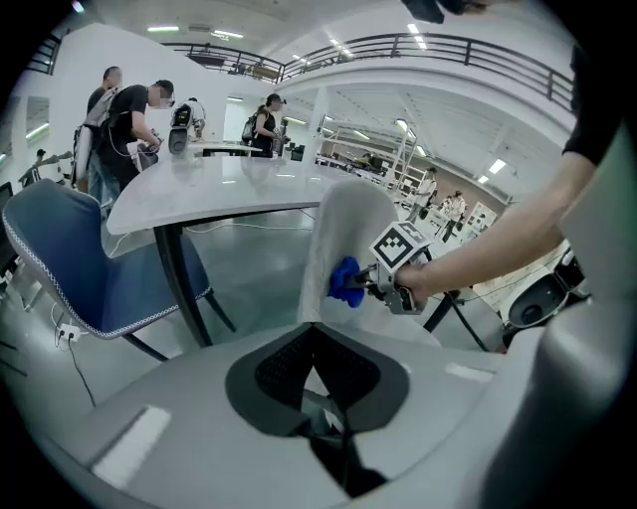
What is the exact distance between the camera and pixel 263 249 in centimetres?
125.0

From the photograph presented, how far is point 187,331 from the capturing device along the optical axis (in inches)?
22.06

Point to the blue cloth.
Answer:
(341,278)

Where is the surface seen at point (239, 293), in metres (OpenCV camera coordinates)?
(-0.470, 0.249, 0.852)

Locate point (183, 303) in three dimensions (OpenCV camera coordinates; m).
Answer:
(-0.284, 0.109, 0.253)

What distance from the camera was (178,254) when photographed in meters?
0.21

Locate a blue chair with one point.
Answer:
(71, 259)

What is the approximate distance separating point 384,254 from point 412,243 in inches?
1.93

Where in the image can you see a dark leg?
(170,274)

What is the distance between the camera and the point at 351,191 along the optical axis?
0.27 m

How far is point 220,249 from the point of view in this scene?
1.12 m

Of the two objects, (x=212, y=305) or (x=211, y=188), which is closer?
(x=211, y=188)

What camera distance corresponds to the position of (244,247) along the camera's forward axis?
121.0 cm

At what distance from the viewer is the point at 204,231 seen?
1.24m

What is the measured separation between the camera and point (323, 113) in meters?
2.46

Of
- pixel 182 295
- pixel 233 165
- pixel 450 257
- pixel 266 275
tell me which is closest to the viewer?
pixel 450 257

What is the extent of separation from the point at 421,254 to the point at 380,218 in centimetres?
15.4

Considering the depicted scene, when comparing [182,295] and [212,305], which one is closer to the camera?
[182,295]

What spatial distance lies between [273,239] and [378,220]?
3.888ft

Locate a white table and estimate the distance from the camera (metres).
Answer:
[219,183], 0.236 metres

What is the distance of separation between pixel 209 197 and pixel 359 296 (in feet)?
1.15
